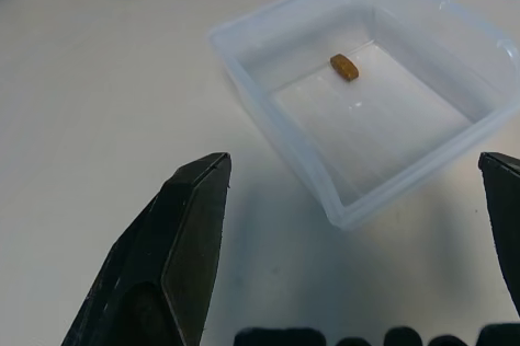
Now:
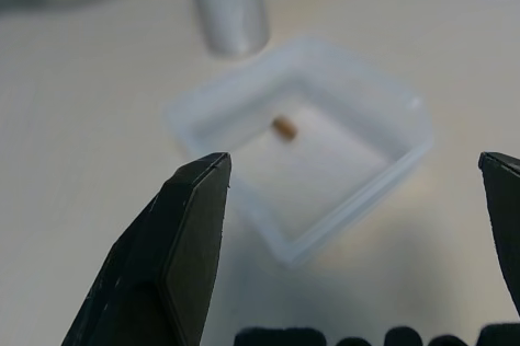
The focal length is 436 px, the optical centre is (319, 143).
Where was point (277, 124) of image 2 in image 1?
[335, 64]
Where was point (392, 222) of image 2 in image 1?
[467, 195]
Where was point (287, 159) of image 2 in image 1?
[347, 105]
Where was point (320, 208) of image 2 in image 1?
[383, 168]
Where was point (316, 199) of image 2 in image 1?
[378, 157]
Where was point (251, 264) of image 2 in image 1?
[299, 224]
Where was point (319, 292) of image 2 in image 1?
[376, 268]
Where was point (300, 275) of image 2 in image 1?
[354, 244]
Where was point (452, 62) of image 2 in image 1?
out of view
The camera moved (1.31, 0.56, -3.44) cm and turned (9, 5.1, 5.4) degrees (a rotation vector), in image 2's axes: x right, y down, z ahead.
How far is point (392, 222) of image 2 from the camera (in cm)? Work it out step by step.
In image 1: (467, 195)
Lens distortion: small
With the camera's turn undone = (467, 195) rotated by (-9, -5.1, -5.4) degrees = (436, 251)
Parallax in x = 436 - 392 = 44 px
Pixels from centre = 436 - 319 = 117 px
Depth = (focal length * move right - pixels from centre * move ahead) / parallax = (436 * 1.31 - 117 * (-3.44)) / 44 = (571.16 - (-402.48)) / 44 = 973.64 / 44 = 22.1 cm
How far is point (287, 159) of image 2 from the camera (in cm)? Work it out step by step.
In image 1: (347, 105)
Lens distortion: small
With the camera's turn undone = (347, 105) rotated by (-9, -5.1, -5.4) degrees = (308, 173)
Parallax in x = 308 - 287 = 21 px
Pixels from centre = 308 - 319 = -11 px
Depth = (focal length * move right - pixels from centre * move ahead) / parallax = (436 * 1.31 - (-11) * (-3.44)) / 21 = (571.16 - 37.84) / 21 = 533.32 / 21 = 25.4 cm
